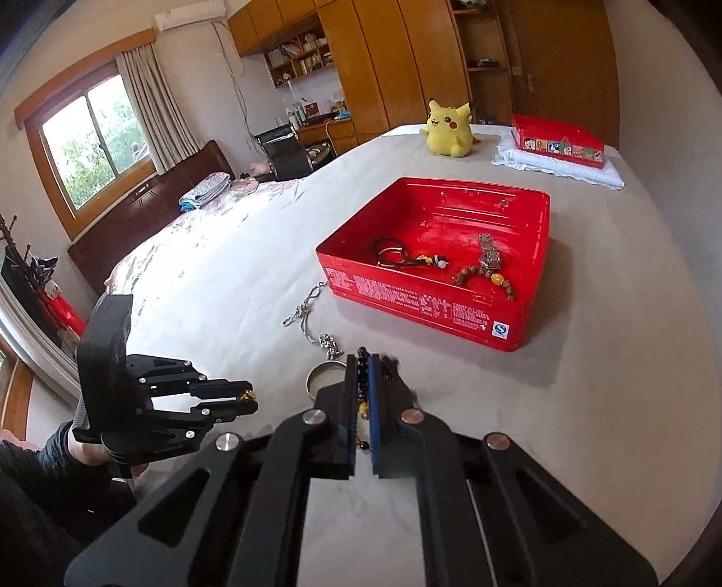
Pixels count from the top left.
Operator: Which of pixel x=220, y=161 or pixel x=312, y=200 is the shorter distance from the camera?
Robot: pixel x=312, y=200
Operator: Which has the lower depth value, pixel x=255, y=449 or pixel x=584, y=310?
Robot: pixel x=255, y=449
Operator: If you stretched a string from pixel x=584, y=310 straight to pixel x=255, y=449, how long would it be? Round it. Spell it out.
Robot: thirty-three centimetres
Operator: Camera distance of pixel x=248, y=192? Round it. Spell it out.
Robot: two hundred six centimetres
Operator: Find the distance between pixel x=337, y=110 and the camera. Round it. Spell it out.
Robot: two hundred sixty-four centimetres
